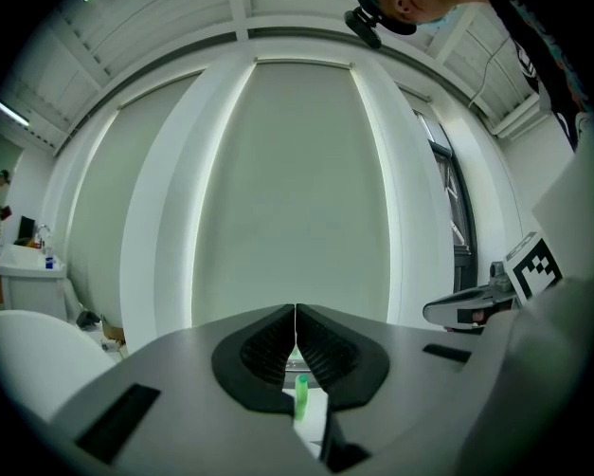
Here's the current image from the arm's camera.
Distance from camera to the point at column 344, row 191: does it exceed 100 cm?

Nope.

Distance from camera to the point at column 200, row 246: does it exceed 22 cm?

Yep.

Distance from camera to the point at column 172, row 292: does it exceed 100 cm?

Nope.

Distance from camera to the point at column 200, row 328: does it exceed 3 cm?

Yep.

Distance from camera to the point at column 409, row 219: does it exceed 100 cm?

Nope.

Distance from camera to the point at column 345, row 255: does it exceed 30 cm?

Yep.

